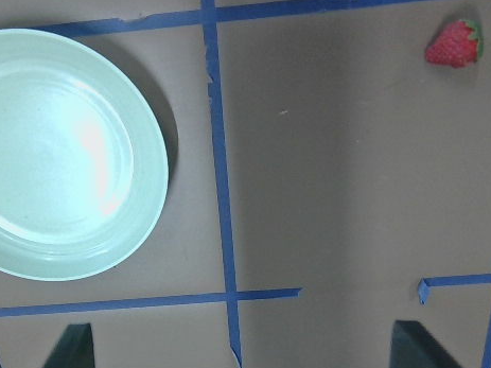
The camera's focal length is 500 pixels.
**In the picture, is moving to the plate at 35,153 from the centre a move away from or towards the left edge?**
towards

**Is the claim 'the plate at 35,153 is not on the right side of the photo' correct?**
yes

